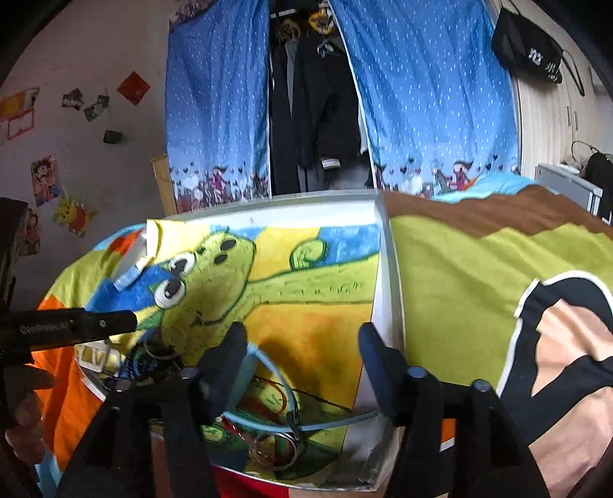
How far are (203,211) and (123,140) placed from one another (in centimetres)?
222.0

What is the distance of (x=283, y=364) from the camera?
16.5 cm

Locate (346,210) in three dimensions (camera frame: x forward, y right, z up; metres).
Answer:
(0.243, 0.047, 0.060)

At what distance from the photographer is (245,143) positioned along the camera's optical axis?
88.8 centimetres

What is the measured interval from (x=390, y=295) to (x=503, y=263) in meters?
0.147

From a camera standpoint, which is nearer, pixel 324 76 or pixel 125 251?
pixel 125 251

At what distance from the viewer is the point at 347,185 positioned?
106.2 centimetres

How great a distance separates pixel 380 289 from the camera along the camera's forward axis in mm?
184

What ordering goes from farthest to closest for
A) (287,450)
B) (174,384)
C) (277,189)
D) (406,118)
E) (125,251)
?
1. (277,189)
2. (406,118)
3. (125,251)
4. (287,450)
5. (174,384)

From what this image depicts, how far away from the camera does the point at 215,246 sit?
11.33 inches

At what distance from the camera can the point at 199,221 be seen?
309 mm

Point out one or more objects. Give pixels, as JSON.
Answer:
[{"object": "metal ring", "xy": [283, 448]}, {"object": "light-blue cord", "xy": [283, 374]}]

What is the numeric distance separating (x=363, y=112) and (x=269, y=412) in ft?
2.989

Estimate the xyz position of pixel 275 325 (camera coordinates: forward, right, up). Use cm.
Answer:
(19.0, -2.3, -4.9)

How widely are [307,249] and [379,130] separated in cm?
72.7

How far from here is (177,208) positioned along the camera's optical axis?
3.674ft

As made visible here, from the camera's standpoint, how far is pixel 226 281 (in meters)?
0.241

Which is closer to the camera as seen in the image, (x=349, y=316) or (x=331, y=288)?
(x=349, y=316)
